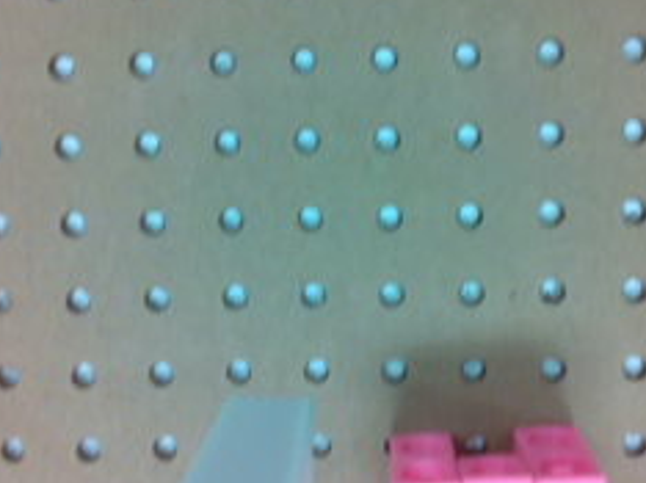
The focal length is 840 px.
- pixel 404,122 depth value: 10 in.
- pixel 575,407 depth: 11 in.
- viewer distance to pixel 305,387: 11 in.
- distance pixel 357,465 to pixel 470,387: 2 in.
